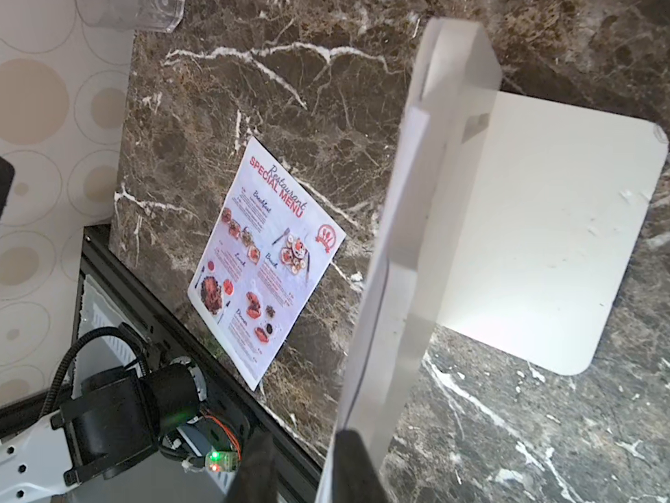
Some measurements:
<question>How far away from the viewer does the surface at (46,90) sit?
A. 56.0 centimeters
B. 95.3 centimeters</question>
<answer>A.</answer>
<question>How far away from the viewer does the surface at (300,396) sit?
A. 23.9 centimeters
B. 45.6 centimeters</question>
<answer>B.</answer>
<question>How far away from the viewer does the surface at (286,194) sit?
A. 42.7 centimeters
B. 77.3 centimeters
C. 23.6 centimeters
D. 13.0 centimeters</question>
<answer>A.</answer>
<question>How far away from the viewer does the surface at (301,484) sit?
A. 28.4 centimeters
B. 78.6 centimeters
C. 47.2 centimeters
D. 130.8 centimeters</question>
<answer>C.</answer>
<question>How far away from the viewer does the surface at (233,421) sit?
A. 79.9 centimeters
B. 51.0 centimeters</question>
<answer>B.</answer>
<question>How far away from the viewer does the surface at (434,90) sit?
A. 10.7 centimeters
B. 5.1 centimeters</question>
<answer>A.</answer>
